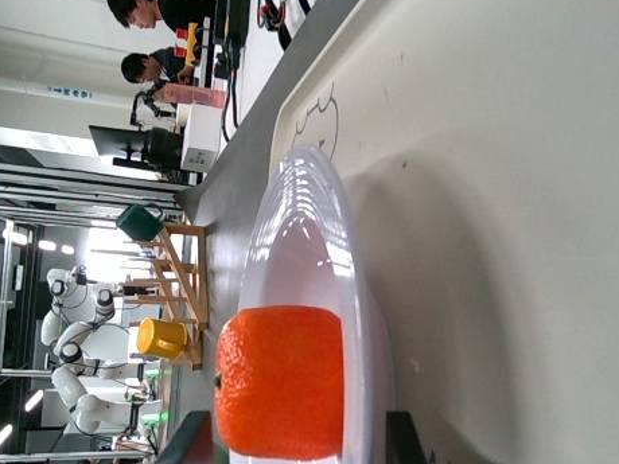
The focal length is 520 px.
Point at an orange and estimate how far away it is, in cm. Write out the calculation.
Location: (283, 381)
Edges: (279, 305), (279, 457)
Span in the image = 457 − 305 = 152 px
True span ≈ 5.8 cm
Distance = focal length × true span / span in the image = 520 × 5.8 / 152 = 19.8 cm
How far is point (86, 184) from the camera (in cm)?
135.7
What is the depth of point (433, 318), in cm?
17.2
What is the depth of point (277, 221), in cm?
26.0
